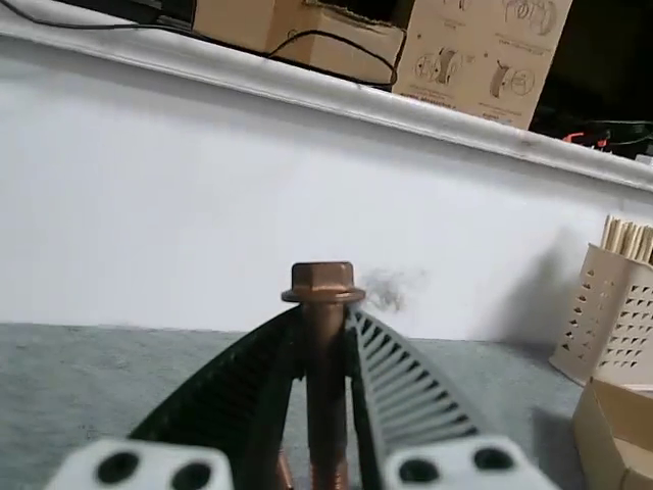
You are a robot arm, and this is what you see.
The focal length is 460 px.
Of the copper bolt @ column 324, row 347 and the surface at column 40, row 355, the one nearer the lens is the copper bolt @ column 324, row 347.
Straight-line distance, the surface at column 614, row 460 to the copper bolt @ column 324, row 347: 12.9 in.
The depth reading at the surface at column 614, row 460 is 12.9 in.
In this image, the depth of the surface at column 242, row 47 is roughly 15.2 in.
